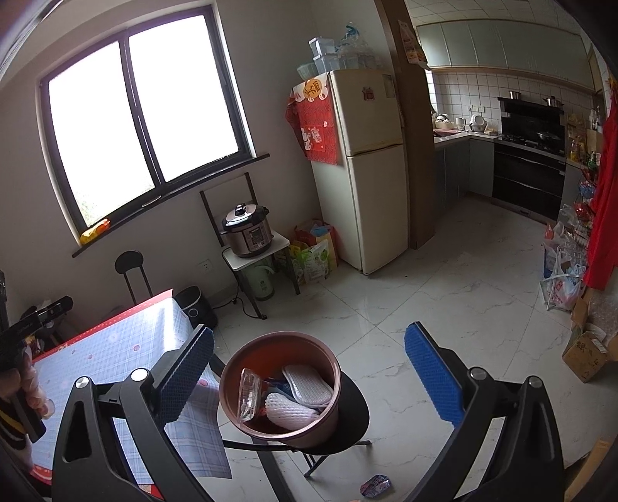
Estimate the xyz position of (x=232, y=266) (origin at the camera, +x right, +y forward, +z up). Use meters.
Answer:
(-0.443, 1.357, -0.055)

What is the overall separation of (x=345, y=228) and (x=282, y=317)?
29.03 inches

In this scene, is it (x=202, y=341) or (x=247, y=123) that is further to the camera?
(x=247, y=123)

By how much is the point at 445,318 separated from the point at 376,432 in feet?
2.524

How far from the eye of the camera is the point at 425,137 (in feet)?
4.603

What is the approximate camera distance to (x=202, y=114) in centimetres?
134.6

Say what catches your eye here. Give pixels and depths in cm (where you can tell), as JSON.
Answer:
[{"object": "kitchen", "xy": [521, 155]}, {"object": "bin", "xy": [279, 386], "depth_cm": 47.7}]

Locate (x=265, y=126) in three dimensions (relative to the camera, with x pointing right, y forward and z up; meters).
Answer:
(-0.294, 1.462, 0.915)

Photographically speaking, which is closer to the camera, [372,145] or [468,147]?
[372,145]

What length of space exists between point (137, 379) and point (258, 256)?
1.343 meters

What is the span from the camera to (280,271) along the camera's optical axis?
195.5cm

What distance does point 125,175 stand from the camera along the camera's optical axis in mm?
1189

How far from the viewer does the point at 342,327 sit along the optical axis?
1363 mm

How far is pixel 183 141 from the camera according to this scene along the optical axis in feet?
4.416

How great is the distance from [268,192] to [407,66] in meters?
1.361

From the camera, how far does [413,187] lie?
5.072ft

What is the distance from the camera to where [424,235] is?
1810 mm

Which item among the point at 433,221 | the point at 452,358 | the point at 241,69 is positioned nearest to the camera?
the point at 452,358
